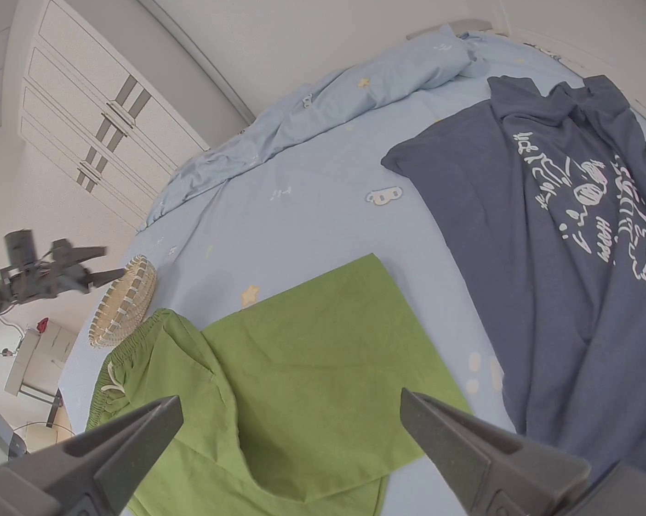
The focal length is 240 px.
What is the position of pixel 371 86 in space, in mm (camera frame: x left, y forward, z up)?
(-128, 513, 411)

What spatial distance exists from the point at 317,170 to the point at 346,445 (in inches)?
17.81

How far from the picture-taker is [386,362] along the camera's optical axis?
0.613 ft

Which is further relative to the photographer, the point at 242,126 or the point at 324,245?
the point at 242,126

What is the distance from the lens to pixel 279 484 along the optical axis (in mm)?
150

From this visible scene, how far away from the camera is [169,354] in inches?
10.20

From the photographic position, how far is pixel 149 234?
0.933 m

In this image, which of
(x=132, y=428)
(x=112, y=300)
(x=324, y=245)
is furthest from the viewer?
(x=112, y=300)

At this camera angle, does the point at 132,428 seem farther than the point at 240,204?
No

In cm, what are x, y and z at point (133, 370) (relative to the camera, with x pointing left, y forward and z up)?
(28.9, 27.0, -17.1)

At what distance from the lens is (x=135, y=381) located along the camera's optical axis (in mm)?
258

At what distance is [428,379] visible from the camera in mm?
164

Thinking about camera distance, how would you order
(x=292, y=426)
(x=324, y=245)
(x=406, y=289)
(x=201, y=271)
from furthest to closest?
1. (x=201, y=271)
2. (x=324, y=245)
3. (x=406, y=289)
4. (x=292, y=426)

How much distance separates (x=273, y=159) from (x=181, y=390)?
23.67 inches

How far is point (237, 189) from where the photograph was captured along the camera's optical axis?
2.073 feet

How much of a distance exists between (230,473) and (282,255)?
0.941 feet

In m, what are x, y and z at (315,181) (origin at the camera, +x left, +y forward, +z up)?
(0.012, 0.442, 0.144)

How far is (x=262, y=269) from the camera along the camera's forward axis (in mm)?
353

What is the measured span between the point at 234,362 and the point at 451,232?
0.274 metres

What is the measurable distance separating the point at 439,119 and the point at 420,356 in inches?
16.24

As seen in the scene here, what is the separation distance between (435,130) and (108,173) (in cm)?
221.3

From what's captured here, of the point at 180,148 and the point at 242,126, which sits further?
the point at 242,126

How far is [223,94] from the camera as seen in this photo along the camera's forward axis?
1.412 meters
